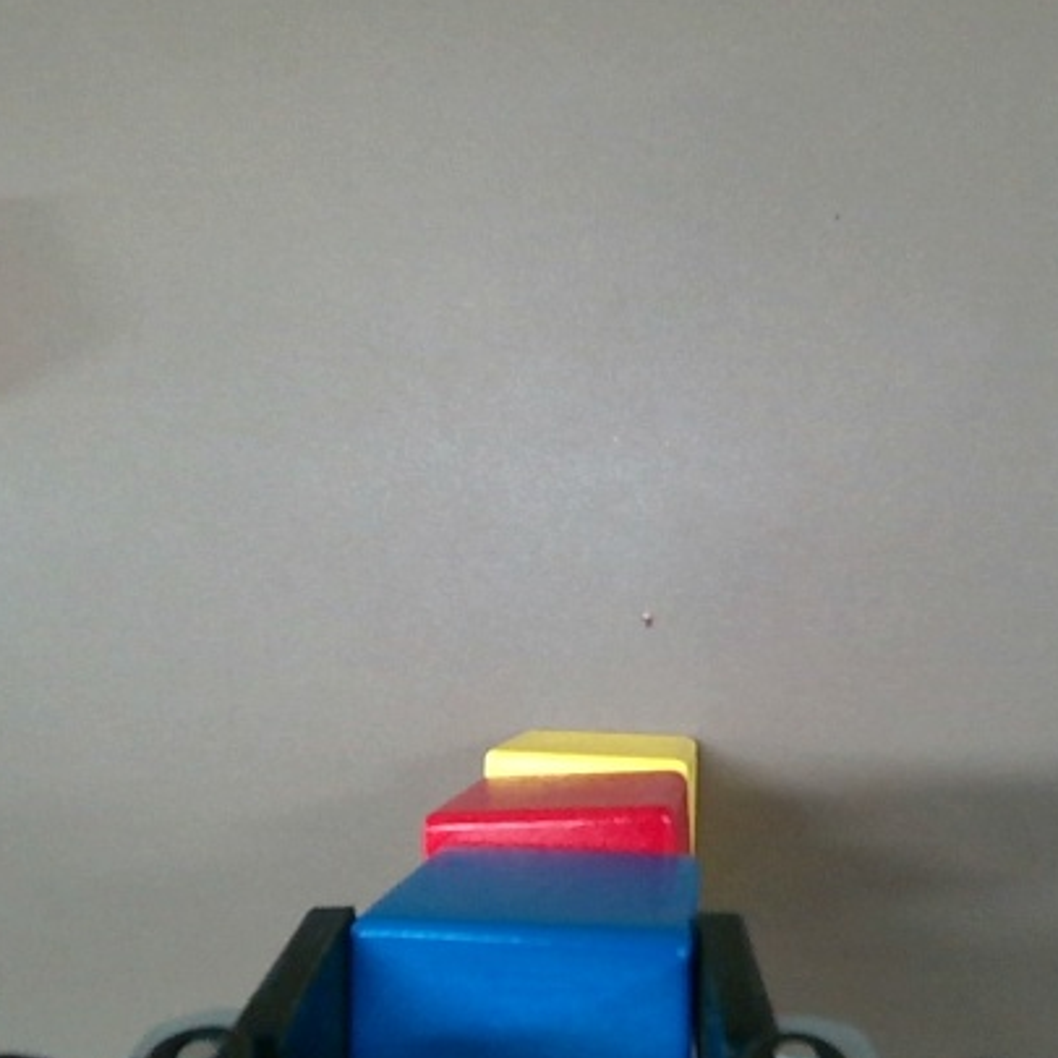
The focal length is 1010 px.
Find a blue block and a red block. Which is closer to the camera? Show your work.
Blue block: at (521, 1038), depth ≈ 13.6 cm
Red block: at (578, 811), depth ≈ 19.0 cm
Comparison: 13.6 < 19.0
Closer to the camera: blue block
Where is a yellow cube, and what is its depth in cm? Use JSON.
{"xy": [536, 753], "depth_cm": 25.2}
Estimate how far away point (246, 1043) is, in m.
0.118
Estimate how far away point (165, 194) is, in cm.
31.9
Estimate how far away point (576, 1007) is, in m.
0.136
